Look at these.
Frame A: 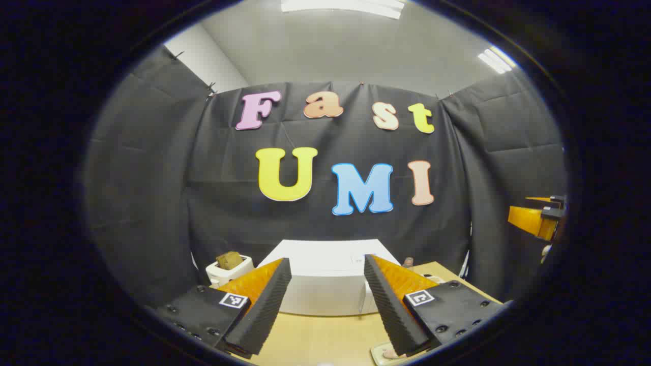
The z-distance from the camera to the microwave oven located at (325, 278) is 15.6 inches.
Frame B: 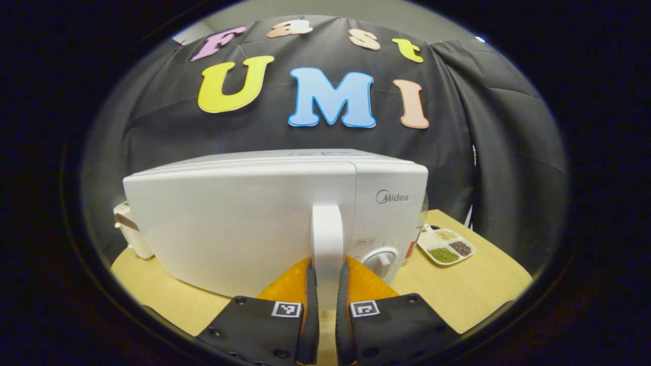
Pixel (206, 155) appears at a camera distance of 19.3 inches.
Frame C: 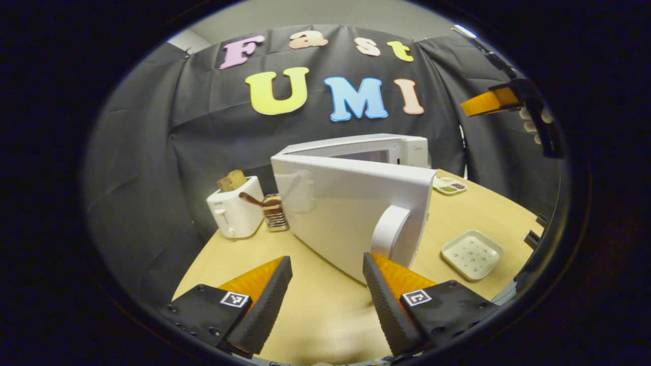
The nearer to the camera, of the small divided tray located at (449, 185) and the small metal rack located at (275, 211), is the small metal rack.
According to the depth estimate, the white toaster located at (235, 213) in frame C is 17.2 inches from the camera.
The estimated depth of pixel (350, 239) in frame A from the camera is 34.0 inches.
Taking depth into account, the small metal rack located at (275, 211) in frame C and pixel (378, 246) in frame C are 16.4 inches apart.
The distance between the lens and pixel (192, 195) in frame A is 28.5 inches.
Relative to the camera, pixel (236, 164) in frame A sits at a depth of 33.0 inches.
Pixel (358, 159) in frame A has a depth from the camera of 36.8 inches.
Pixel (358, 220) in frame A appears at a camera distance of 34.8 inches.
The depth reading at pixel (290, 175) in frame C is 12.9 inches.
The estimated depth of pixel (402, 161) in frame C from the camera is 17.3 inches.
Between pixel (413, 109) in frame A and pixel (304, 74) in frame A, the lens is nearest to pixel (413, 109) in frame A.
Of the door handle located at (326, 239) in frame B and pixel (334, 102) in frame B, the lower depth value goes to the door handle located at (326, 239) in frame B.
